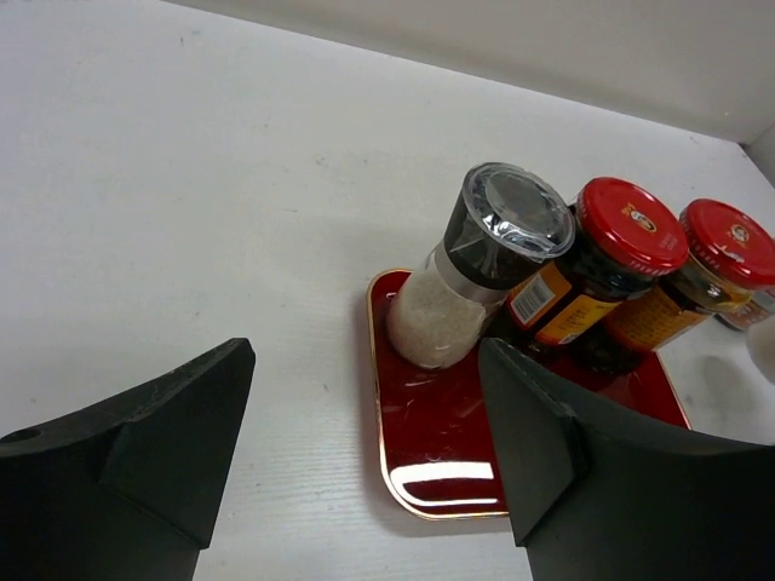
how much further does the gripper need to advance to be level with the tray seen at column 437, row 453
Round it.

0.03 meters

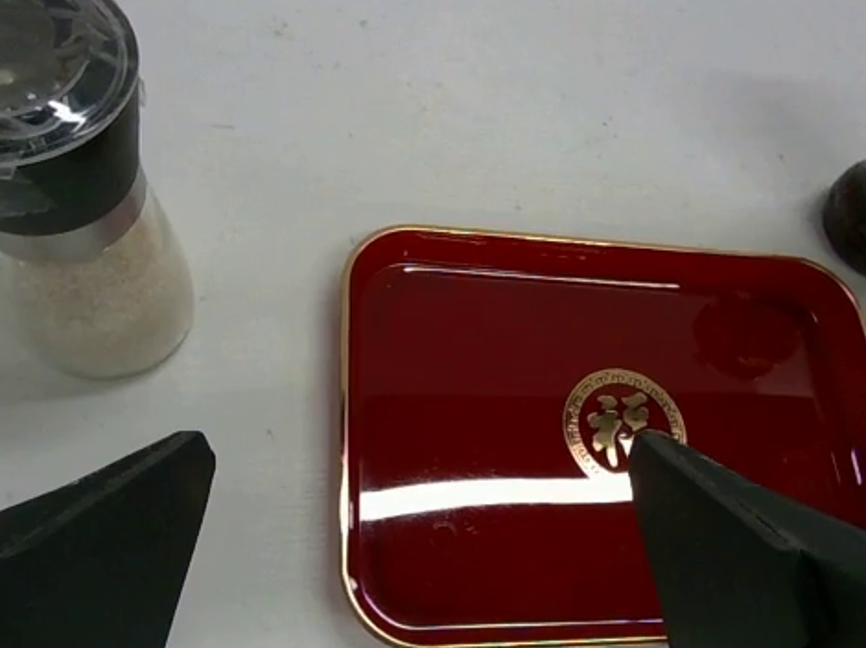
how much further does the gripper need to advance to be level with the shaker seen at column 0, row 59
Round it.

0.07 meters

